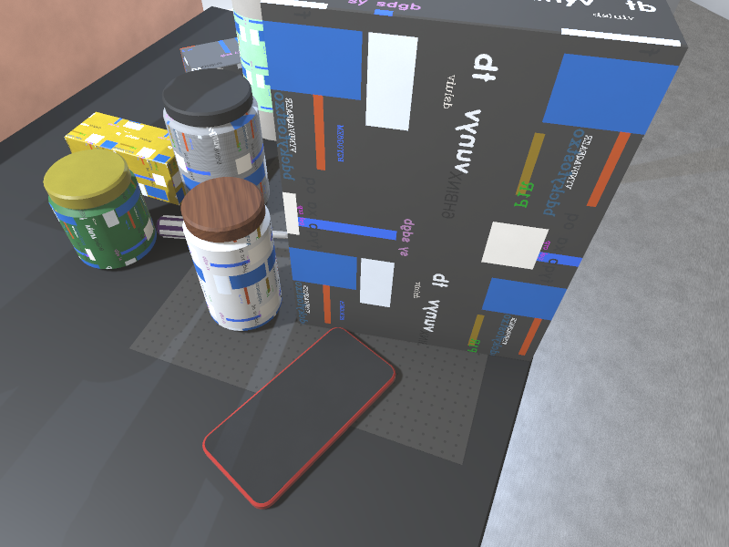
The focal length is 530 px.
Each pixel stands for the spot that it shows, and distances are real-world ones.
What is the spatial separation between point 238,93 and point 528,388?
1.208m

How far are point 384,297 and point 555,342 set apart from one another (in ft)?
4.104

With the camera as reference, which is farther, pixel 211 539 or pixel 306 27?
pixel 211 539

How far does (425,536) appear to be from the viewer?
1.213 feet

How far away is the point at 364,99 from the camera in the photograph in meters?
0.302

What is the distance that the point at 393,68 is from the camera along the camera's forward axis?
0.285 meters

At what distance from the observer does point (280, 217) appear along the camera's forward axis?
0.576m

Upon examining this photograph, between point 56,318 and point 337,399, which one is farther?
point 56,318

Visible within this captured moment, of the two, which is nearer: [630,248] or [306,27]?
[306,27]

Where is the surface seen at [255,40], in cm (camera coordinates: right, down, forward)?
(-11.8, -25.2, 57.2)

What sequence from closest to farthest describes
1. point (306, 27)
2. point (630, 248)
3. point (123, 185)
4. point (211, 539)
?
point (306, 27) → point (211, 539) → point (123, 185) → point (630, 248)

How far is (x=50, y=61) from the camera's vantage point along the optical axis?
0.709 meters

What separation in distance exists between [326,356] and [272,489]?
116 millimetres

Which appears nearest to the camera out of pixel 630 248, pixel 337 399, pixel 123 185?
pixel 337 399

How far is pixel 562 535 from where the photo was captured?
47.30 inches

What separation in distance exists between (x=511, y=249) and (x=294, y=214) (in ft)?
0.510

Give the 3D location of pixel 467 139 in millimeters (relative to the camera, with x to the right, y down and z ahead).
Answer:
(60, -78, 309)

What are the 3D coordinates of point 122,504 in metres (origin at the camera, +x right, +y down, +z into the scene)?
(-0.173, 0.165, 0.378)

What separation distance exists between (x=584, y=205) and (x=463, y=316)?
142 mm

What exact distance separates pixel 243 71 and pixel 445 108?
0.400 metres

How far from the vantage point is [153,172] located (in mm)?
558

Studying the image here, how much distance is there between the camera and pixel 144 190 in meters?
0.586

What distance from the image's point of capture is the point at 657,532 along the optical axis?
3.972ft
